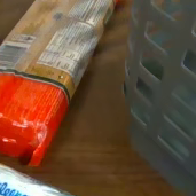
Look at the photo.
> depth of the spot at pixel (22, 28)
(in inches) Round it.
15
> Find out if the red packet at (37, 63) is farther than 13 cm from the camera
yes
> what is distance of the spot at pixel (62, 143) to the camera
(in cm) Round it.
30
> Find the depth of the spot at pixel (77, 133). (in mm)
311
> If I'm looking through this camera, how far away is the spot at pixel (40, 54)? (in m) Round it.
0.33
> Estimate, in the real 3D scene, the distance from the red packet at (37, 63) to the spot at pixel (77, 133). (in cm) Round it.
7
